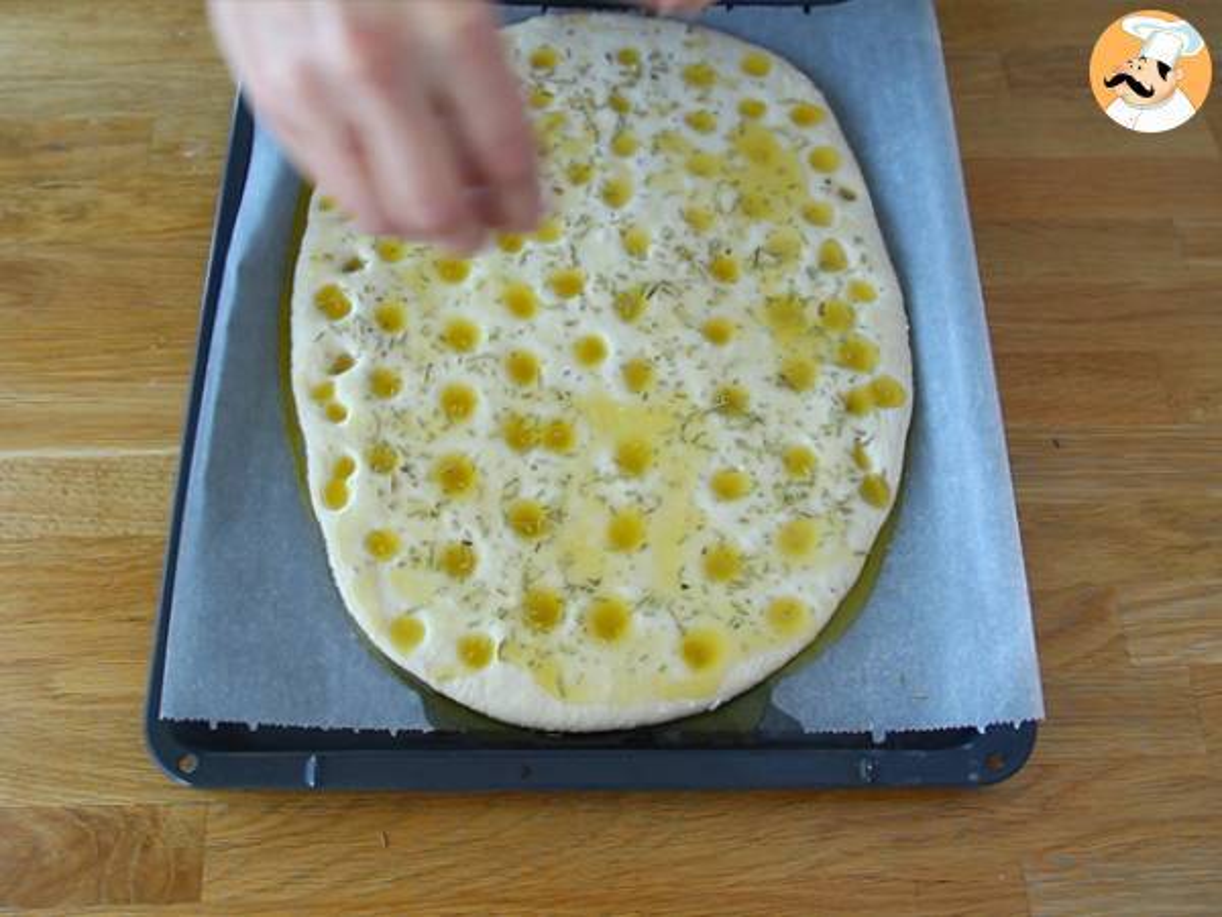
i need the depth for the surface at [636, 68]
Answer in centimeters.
99.0
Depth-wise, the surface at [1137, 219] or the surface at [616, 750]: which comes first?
surface at [616, 750]
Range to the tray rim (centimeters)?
83.7
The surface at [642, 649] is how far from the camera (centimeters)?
85.7
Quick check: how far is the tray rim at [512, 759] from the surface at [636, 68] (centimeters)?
36.6
